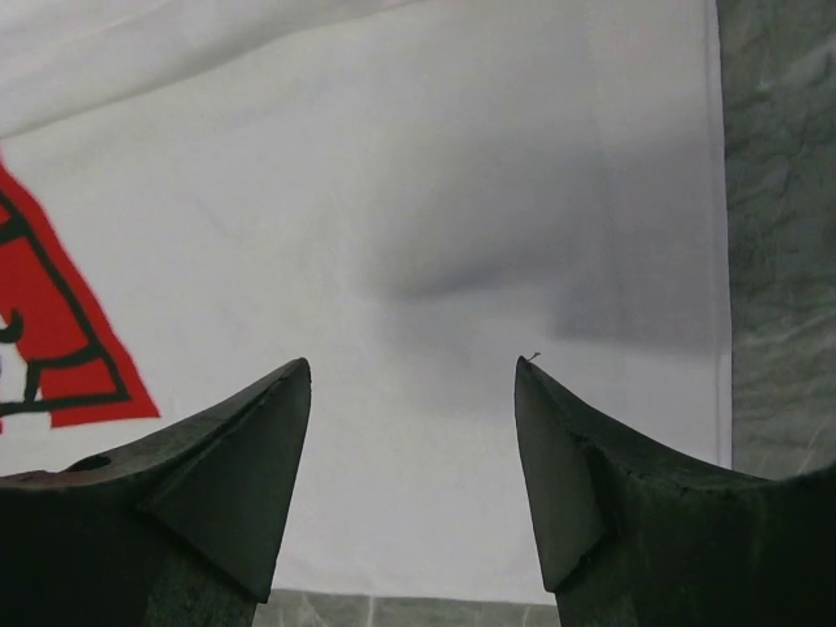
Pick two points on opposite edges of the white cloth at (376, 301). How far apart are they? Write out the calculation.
True size ≈ 22.7 cm
Endpoints: (98, 301), (726, 301)
Size in pixels = 726 − 98 = 628 px
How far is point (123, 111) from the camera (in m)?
0.165
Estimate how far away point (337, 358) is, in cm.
19.1
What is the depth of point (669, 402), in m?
0.169
